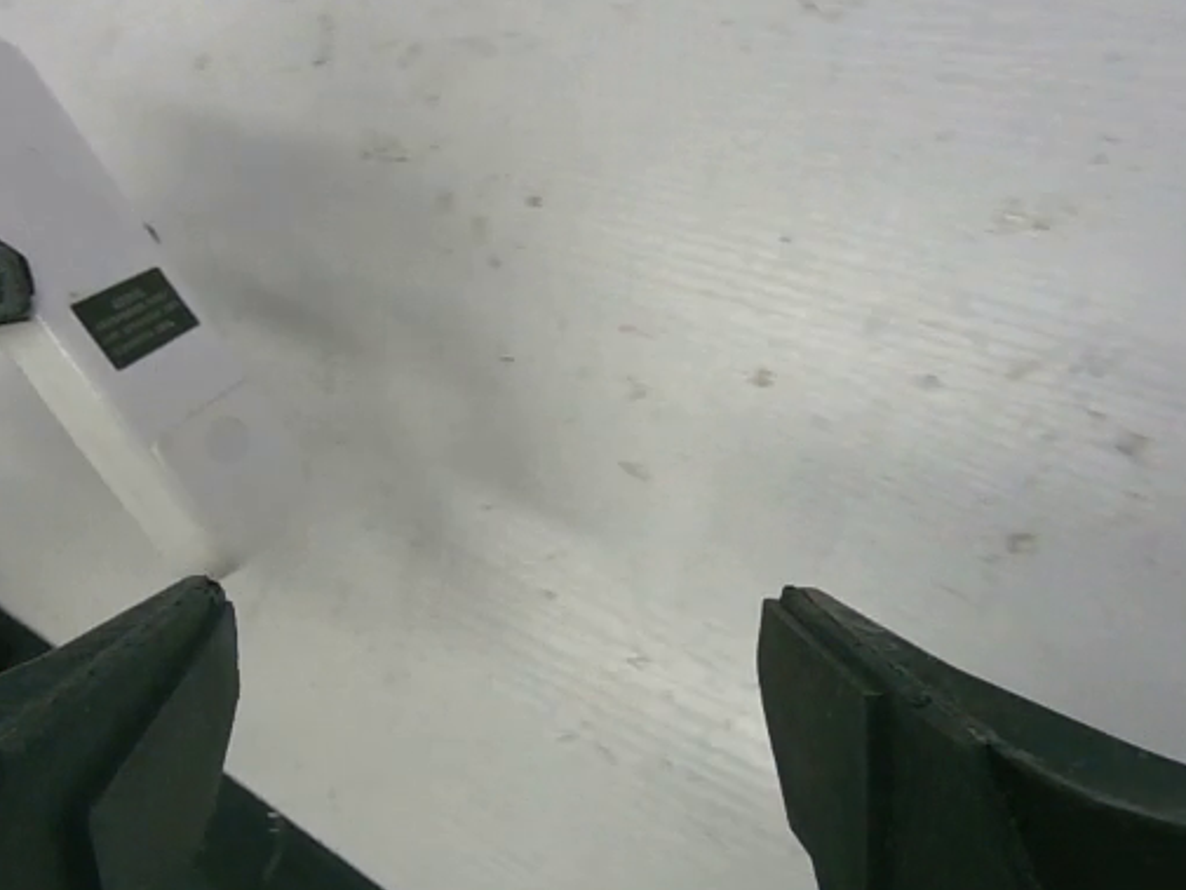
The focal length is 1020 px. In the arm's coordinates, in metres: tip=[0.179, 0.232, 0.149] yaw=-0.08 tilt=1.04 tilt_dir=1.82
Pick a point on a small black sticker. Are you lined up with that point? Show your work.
Small black sticker: pixel (132, 315)
Going straight down, the gripper lands at: (762, 577)
Gap right in the image ≈ -0.112 m
Gap up in the image ≈ 0.061 m
Image right, in the arm's axes = (cos(yaw), sin(yaw)) = (cos(-0.08), sin(-0.08)) = (0.997, -0.080)
Image up, in the arm's axes = (-sin(yaw), cos(yaw)) = (0.080, 0.997)
Move = gap right · image right + gap up · image up = -0.112 · (0.997, -0.080) + 0.061 · (0.080, 0.997) = (-0.107, 0.070) m
Goal = tip + move = (0.179, 0.232) + (-0.107, 0.070) = (0.072, 0.302) m
Length of the move = √((-0.107)² + 0.070²) = 0.128 m
Lined up (within 0.02 m)? 0.128 ≥ 0.02, so no
